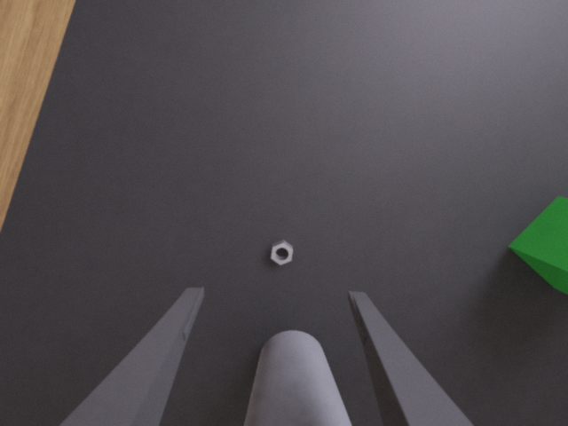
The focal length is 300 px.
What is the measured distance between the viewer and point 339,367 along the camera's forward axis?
8.46 inches

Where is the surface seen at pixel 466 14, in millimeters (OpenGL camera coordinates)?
(102, 111, -168)

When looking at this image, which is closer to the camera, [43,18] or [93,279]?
[93,279]

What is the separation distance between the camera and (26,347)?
206mm

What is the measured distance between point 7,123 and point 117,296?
99.1 cm

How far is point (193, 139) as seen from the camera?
0.179 m

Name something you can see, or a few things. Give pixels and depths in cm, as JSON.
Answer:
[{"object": "nut", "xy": [285, 258], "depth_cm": 19.1}, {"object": "cup", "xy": [295, 385], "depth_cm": 15.3}]

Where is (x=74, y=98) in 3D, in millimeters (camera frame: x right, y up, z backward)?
(-121, 66, -173)

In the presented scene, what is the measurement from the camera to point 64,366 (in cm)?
21.0

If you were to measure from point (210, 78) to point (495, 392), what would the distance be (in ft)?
0.965

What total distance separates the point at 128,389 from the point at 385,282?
0.532 ft

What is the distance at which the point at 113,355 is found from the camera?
0.685 ft

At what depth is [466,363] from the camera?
21.7cm

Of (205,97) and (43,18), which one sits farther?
(43,18)

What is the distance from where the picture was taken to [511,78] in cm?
17.6

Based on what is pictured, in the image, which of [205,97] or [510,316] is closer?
[205,97]

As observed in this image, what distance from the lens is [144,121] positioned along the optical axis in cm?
17.6

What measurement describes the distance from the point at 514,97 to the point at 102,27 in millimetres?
239
